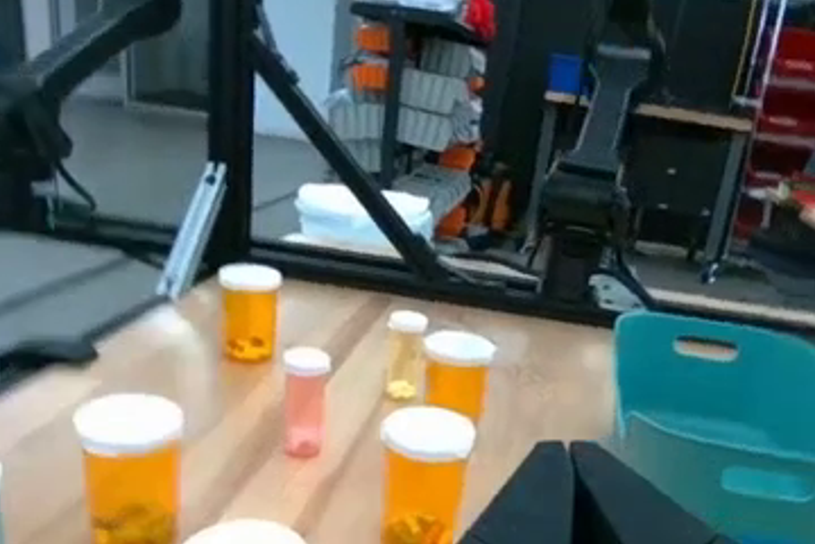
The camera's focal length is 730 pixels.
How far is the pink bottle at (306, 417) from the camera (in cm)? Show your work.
True span ~ 6.7 cm
Opposite edges: (306, 347), (306, 456)
Span in the image = 456 - 347 = 109 px
Depth = focal length * true span / span in the image = 730 * 6.7 / 109 = 44.9 cm
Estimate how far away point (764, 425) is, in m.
0.534
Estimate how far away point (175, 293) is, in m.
0.675
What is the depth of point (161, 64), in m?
4.484
